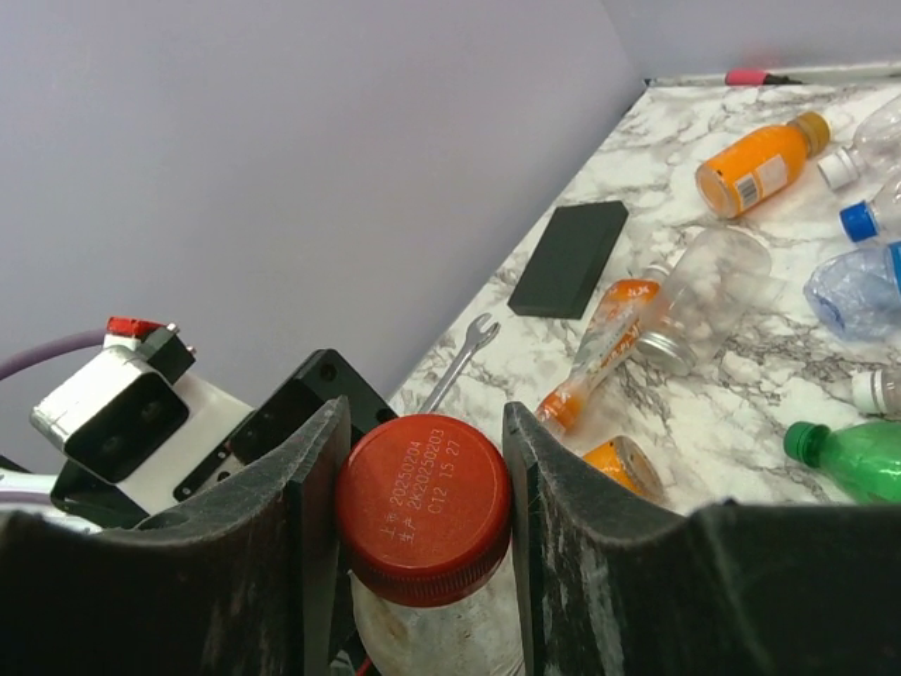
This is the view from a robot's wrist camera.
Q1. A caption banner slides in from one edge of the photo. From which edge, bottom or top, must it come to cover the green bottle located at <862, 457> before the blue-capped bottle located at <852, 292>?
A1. Bottom

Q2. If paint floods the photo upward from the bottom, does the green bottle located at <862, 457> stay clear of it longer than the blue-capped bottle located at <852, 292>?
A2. No

